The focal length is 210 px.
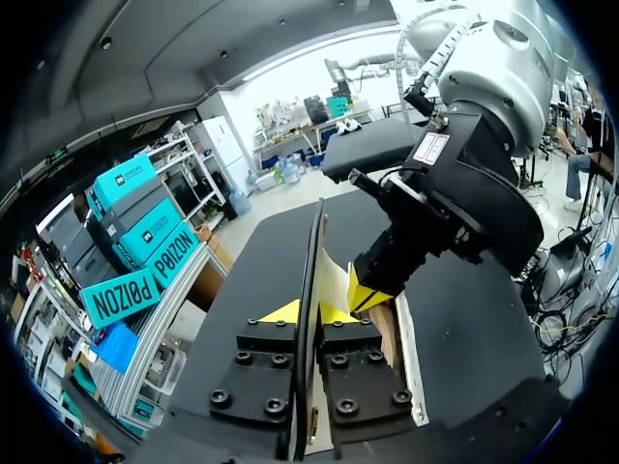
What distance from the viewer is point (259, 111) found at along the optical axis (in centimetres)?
461.1

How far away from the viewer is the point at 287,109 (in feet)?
14.763

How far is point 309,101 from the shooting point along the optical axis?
4.070 meters

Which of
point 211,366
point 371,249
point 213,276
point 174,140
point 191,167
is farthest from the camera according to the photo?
point 191,167

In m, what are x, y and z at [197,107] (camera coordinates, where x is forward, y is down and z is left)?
(4.109, -3.233, 2.942)

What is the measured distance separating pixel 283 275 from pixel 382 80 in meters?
4.855

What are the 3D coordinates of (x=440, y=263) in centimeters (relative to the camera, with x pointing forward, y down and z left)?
(32.9, 6.4, -25.0)

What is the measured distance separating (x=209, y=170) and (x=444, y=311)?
4.283 m

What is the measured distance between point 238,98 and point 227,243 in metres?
4.067

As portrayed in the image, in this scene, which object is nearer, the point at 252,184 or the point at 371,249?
the point at 371,249

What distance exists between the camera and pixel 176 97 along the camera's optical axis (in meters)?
3.144

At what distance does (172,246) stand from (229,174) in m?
3.431

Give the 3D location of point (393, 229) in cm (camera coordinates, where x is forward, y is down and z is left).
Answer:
(13.9, 0.0, -6.1)

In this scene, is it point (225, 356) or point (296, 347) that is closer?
point (296, 347)

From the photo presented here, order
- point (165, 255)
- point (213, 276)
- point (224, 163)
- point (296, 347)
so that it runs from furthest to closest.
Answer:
point (224, 163) > point (213, 276) > point (165, 255) > point (296, 347)

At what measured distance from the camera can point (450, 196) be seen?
0.084 meters

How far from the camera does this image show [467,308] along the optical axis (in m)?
0.234

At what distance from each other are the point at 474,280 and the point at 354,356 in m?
0.334

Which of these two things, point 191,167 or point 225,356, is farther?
point 191,167

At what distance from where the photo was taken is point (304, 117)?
4524 millimetres

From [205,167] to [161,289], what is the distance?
3303 millimetres

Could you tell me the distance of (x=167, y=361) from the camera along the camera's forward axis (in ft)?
2.473

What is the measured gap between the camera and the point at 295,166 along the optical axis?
3.862m
